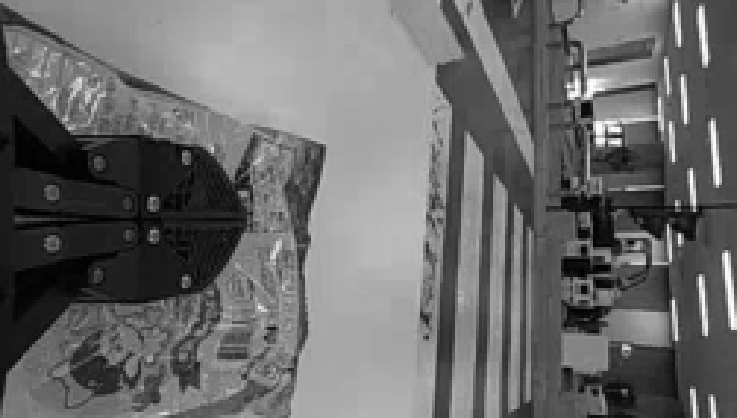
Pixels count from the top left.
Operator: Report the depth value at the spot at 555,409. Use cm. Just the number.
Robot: 570.4
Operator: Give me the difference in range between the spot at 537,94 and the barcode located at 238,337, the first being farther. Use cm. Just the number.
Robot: 628.8
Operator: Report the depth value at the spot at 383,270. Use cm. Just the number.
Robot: 43.8
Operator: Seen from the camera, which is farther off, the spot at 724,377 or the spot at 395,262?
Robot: spot at 724,377
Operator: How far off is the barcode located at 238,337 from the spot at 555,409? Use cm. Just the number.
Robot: 658.0
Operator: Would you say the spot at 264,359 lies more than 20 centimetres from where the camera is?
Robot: yes
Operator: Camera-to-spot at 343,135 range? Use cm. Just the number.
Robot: 38.6
